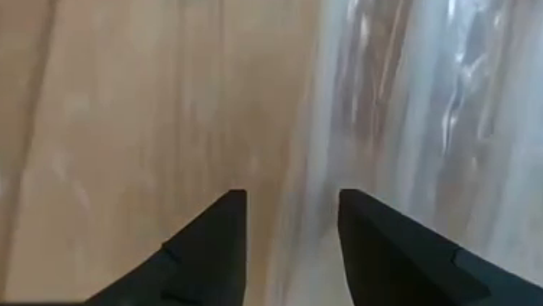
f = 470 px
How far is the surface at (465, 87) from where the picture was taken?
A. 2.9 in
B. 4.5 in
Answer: B
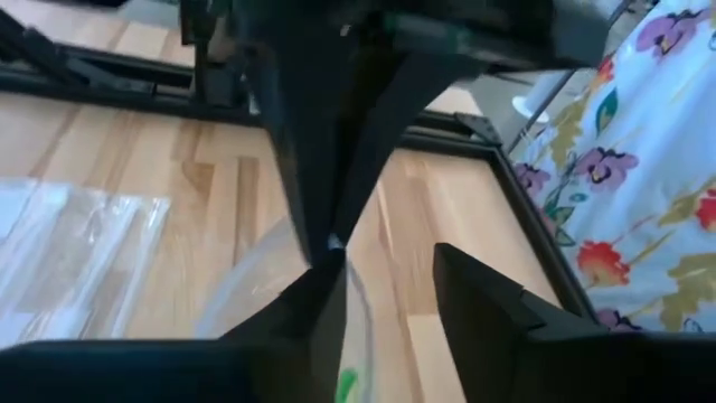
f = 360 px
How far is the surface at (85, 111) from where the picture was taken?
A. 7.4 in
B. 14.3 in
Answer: B
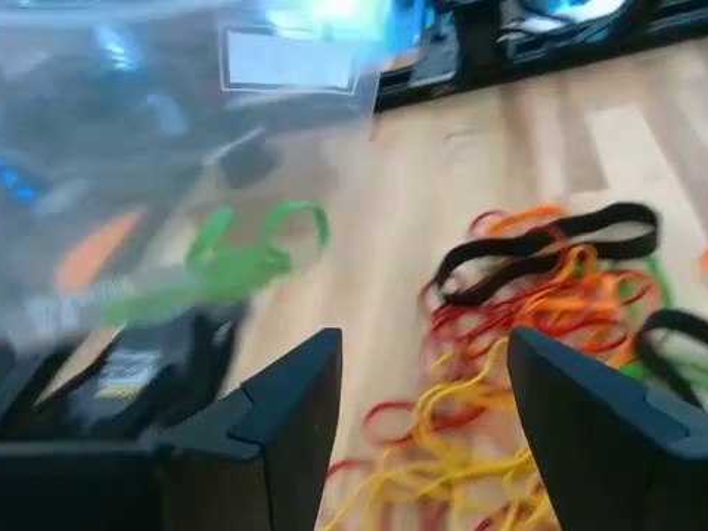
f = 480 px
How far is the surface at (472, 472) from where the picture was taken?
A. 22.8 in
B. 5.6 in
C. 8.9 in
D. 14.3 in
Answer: C
